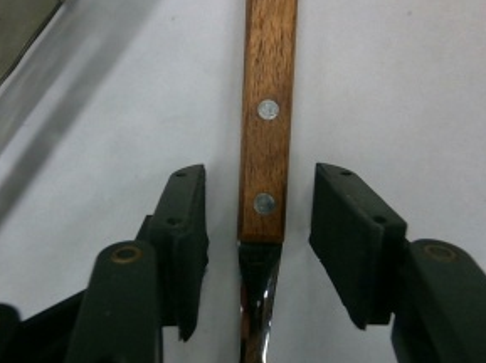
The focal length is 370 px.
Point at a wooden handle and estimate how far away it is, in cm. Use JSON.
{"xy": [271, 12], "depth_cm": 10.9}
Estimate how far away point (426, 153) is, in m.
0.117
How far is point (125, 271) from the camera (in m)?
0.061
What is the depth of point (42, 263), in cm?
10.9
